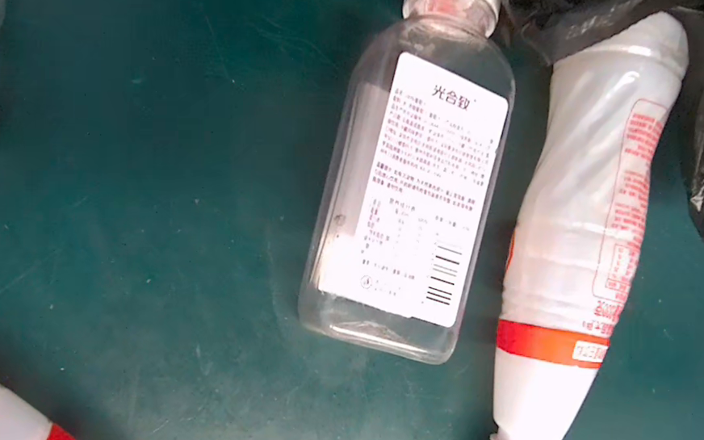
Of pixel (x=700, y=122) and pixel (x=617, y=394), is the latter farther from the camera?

Yes.

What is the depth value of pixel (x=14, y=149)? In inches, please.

8.2

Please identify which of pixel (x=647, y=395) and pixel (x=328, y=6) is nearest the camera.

pixel (x=328, y=6)

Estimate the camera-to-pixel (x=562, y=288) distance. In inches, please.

9.4

